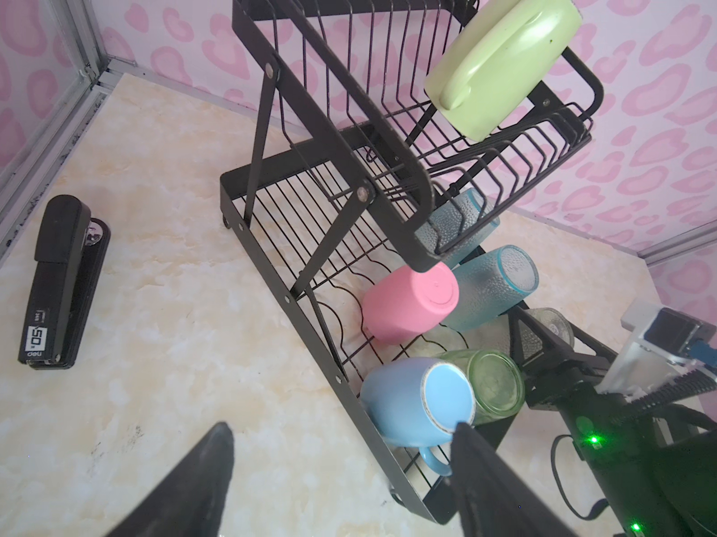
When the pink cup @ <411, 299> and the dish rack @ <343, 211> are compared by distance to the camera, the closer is the dish rack.
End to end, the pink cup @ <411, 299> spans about 4.7 inches.
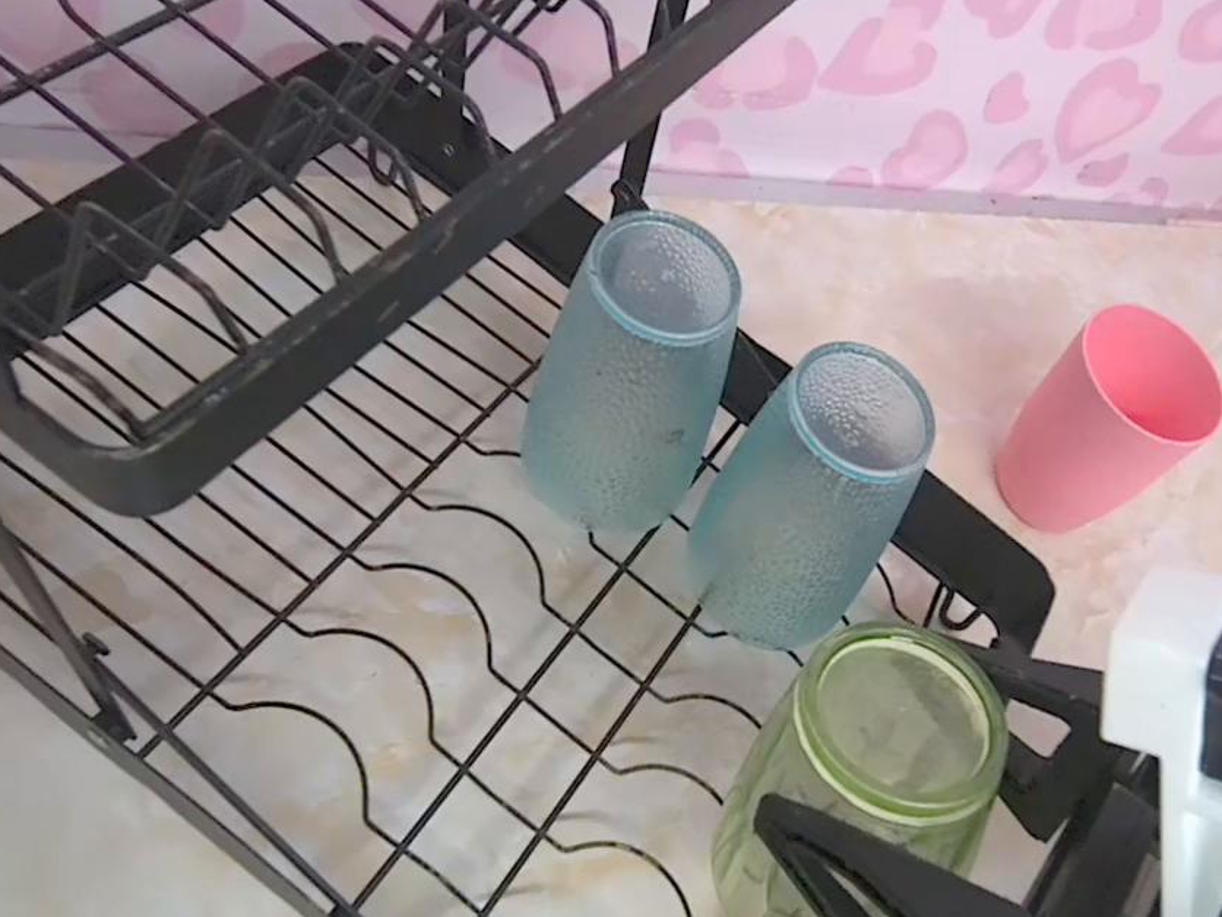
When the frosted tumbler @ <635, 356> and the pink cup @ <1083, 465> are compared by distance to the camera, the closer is the frosted tumbler.
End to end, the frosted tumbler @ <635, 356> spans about 5.0 inches.
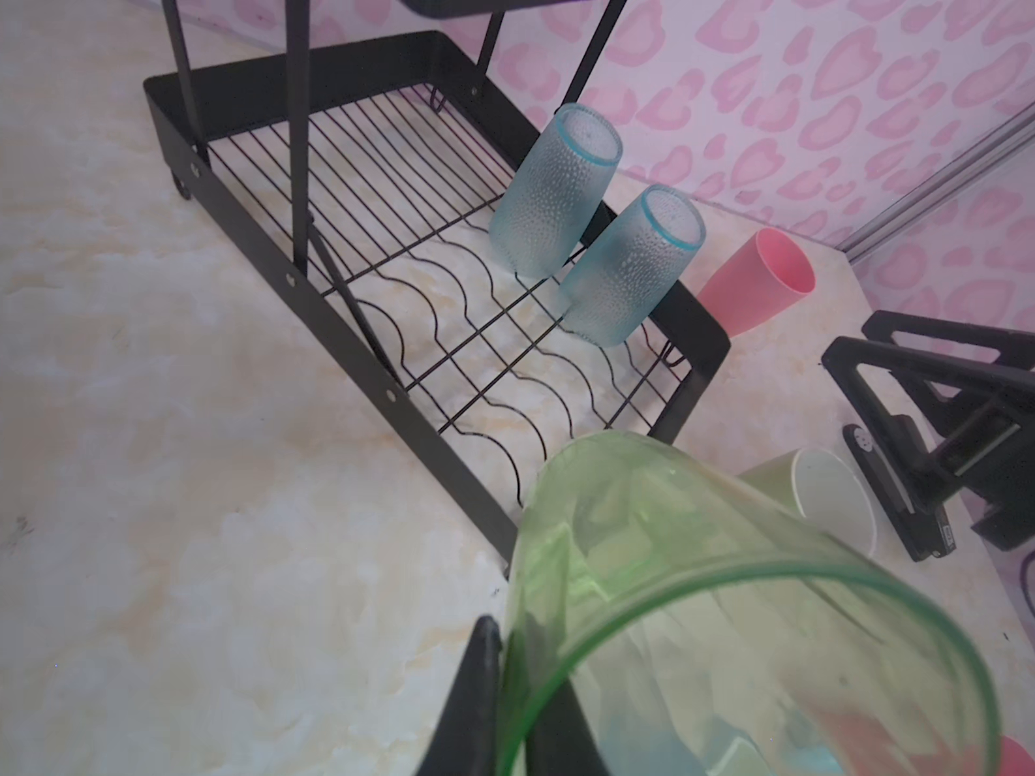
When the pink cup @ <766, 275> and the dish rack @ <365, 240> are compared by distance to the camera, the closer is the dish rack.
